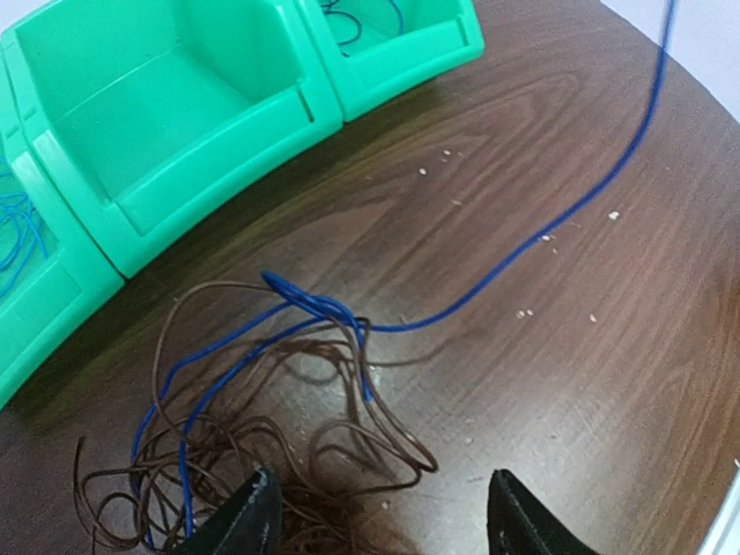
> Lateral shift needed to align the end effector with the green bin at <382, 46>?
0.001 meters to the left
> How far ahead of the fingertips is the green bin at <382, 46>, measured along the gripper's pointing direction?
(a) 0.146 meters (b) 0.071 meters
a
